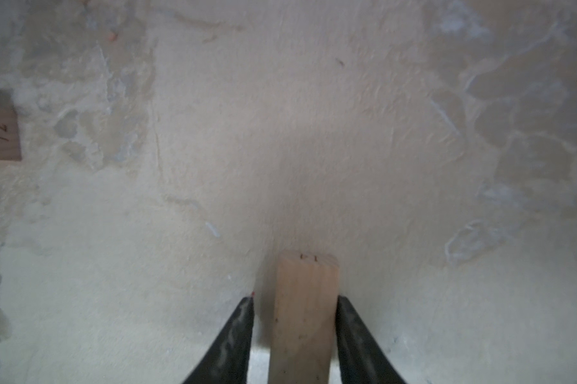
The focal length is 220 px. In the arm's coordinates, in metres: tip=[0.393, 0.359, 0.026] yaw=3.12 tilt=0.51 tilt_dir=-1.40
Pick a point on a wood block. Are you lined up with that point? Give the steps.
Wood block: at (308, 274)
Spot straight below the gripper: (292, 313)
Gap right in the picture ≈ 0.008 m
Gap up in the picture ≈ 0.019 m
Picture right, in the arm's axes = (cos(yaw), sin(yaw)) = (cos(3.12), sin(3.12)) = (-1.000, 0.022)
Picture up, in the arm's axes = (-sin(yaw), cos(yaw)) = (-0.022, -1.000)
Move = gap right × picture right + gap up × picture up = 0.008 × (-1.000, 0.022) + 0.019 × (-0.022, -1.000) = (-0.008, -0.019) m
Goal = tip + move = (0.393, 0.359) + (-0.008, -0.019) = (0.385, 0.340) m
Distance to move = √((-0.008)² + (-0.019)²) = 0.021 m
Lined up (within 0.02 m)? 0.021 ≥ 0.02, so no
